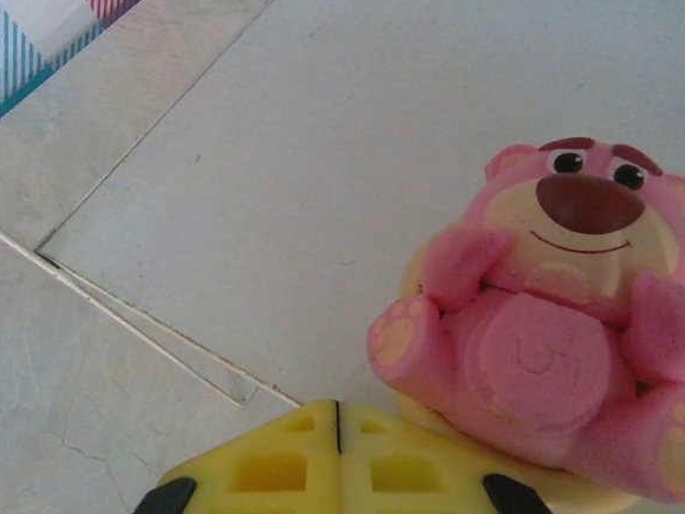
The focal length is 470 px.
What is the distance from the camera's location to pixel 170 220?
0.133 metres

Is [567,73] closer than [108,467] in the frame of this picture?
Yes

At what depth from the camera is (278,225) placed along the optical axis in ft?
0.411

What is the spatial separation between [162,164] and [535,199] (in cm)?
11.4

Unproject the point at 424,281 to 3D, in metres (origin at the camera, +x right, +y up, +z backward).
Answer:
(0.014, -0.004, -0.080)

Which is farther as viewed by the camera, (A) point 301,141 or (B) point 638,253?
(A) point 301,141

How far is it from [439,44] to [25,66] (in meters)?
0.563

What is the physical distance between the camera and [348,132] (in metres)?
0.139

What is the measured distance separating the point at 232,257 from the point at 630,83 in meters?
0.119

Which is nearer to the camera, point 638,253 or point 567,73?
point 638,253

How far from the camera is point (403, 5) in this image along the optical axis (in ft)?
0.548

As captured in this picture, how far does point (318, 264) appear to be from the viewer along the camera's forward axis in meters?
0.117

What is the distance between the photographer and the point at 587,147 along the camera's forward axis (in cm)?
8.5

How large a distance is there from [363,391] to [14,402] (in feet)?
0.990

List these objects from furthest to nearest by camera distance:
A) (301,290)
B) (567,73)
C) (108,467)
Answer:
(108,467) → (567,73) → (301,290)

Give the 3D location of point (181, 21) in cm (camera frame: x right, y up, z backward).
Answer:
(-18.0, 26.2, -50.6)

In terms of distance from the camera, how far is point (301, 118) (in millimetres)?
146

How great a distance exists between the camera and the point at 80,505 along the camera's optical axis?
255 millimetres

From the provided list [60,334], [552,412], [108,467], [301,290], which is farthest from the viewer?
[60,334]

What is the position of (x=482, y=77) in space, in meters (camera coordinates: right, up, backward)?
(0.042, 0.054, -0.141)

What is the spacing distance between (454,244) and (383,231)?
0.041 meters

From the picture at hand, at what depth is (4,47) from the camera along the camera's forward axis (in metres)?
0.494

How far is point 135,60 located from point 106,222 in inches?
16.71
